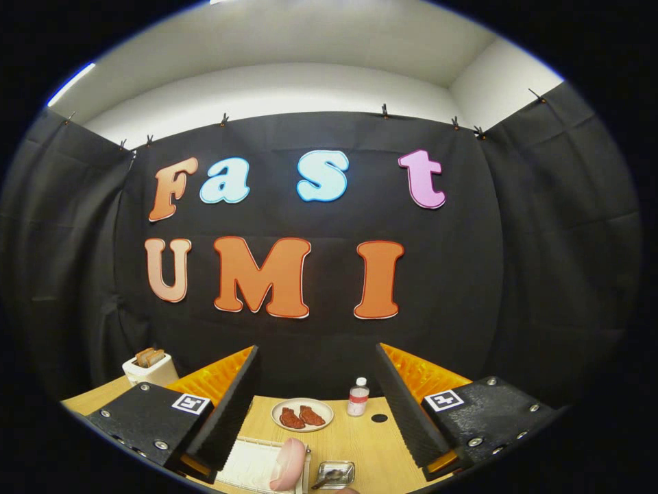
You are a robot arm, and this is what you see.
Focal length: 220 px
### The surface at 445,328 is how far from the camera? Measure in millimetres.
667

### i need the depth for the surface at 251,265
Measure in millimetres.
694

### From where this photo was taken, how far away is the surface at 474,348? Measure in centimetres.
64.6

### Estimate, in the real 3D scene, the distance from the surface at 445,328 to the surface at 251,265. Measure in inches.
28.0

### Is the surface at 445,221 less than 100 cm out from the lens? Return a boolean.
true

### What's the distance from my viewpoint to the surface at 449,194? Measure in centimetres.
74.2

